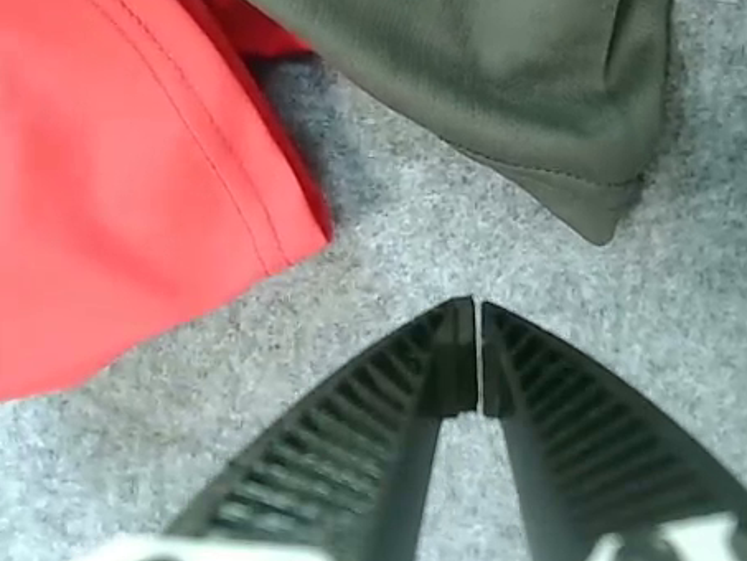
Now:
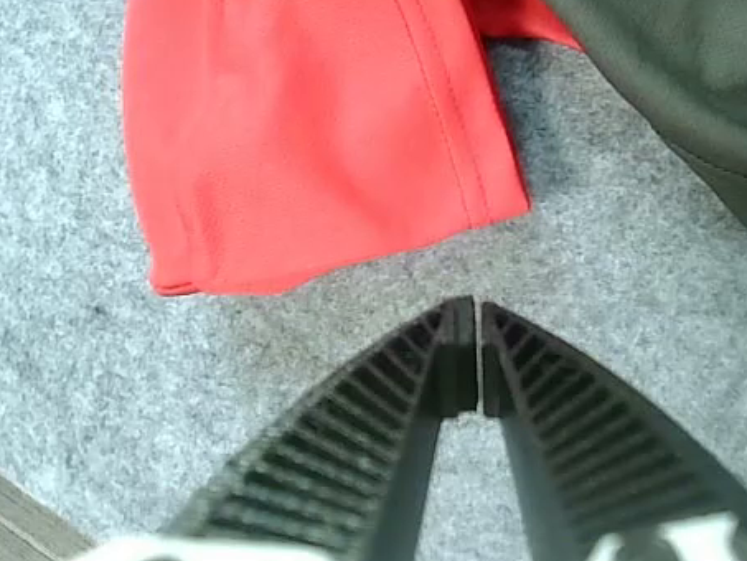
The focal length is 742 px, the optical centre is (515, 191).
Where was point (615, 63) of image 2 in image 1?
[368, 74]
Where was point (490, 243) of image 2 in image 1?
[312, 278]
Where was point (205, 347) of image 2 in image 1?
[40, 445]
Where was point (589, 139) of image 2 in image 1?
[392, 149]
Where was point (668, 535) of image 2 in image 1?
on the gripper
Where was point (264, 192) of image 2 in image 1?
[27, 281]
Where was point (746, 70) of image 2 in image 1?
[521, 53]
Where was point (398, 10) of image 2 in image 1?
[133, 52]
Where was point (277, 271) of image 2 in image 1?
[63, 363]
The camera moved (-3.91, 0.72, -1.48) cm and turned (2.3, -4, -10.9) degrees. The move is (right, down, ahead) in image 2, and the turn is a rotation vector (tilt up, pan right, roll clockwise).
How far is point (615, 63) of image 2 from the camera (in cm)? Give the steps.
In image 1: (368, 74)
Lens distortion: small
With the camera's turn undone = (368, 74) rotated by (-2.3, 4, 10.9) degrees = (443, 85)
Shift in x = 443 - 615 = -172 px
Pixels from centre = 443 - 515 = -72 px
Depth = (focal length * move right - pixels from centre * move ahead) / shift = (742 * (-3.91) - (-72) * (-1.48)) / (-172) = (-2901.22 - 106.56) / (-172) = -3007.78 / (-172) = 17.5 cm
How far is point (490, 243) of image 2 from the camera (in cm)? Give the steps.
In image 1: (312, 278)
Lens distortion: small
With the camera's turn undone = (312, 278) rotated by (-2.3, 4, 10.9) degrees = (350, 272)
Shift in x = 350 - 490 = -140 px
Pixels from centre = 350 - 515 = -165 px
Depth = (focal length * move right - pixels from centre * move ahead) / shift = (742 * (-3.91) - (-165) * (-1.48)) / (-140) = (-2901.22 - 244.2) / (-140) = -3145.42 / (-140) = 22.5 cm
